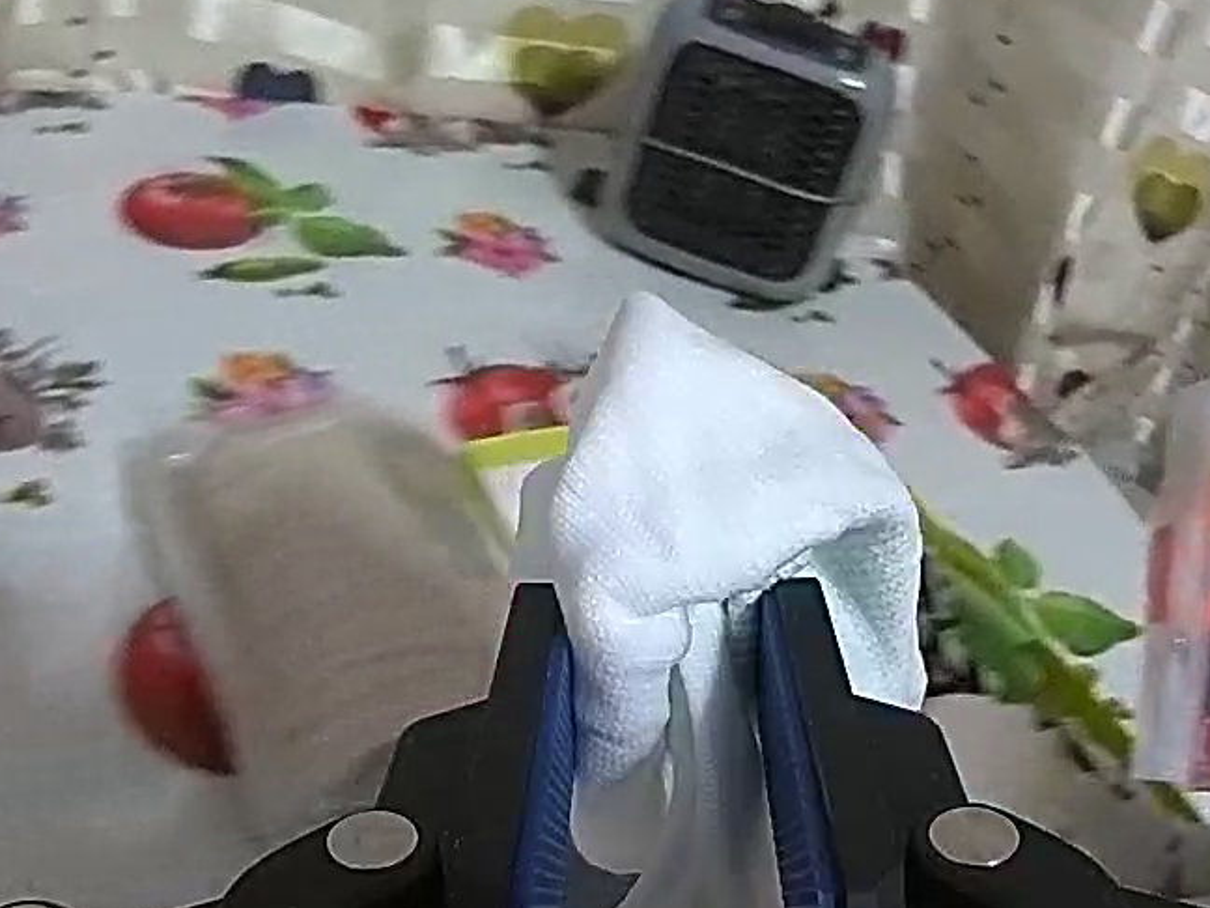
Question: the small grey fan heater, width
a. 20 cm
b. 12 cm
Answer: b

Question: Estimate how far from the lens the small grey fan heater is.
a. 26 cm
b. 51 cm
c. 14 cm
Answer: b

